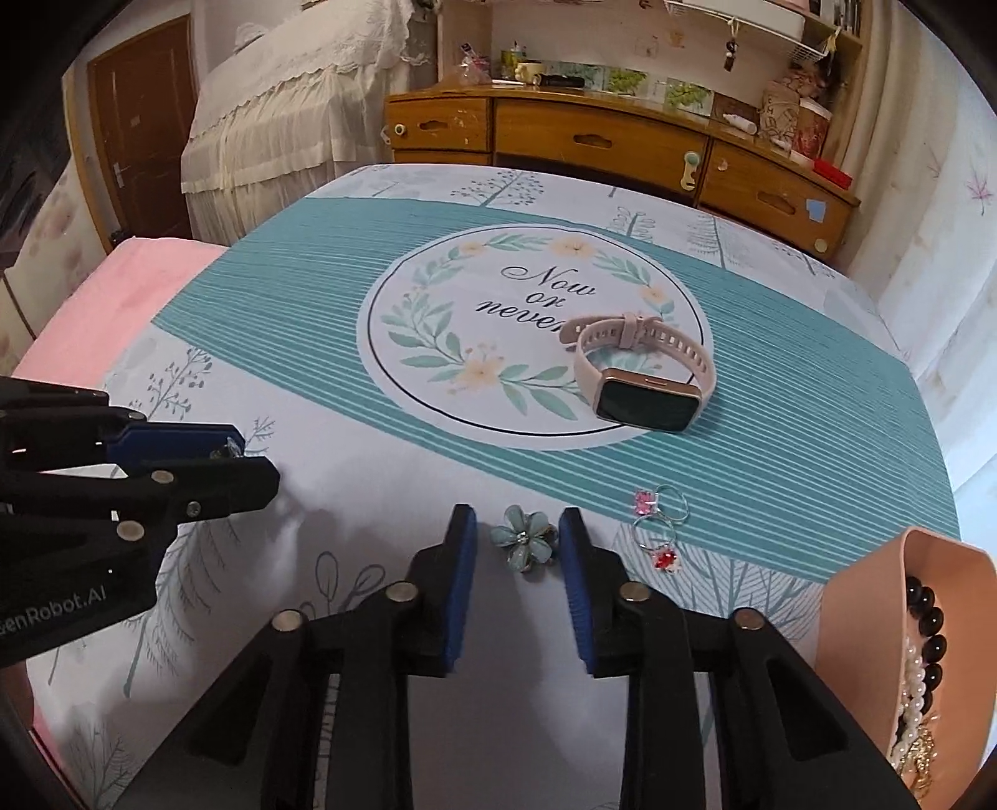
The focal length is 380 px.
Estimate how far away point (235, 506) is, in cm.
9.8
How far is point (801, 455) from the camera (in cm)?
15.1
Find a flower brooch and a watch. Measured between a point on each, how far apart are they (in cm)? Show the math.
Flower brooch: pixel (531, 538), depth ≈ 12.4 cm
Watch: pixel (628, 397), depth ≈ 14.7 cm
Gap across the image ≈ 6.3 cm
Depth gap = 14.7 − 12.4 = 2.3 cm
Distance = √(gap across the image² + depth gap²) = √(6.3² + 2.3²) = 6.7 cm
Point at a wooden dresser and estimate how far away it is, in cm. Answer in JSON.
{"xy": [597, 136], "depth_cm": 64.7}
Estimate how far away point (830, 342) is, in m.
0.211
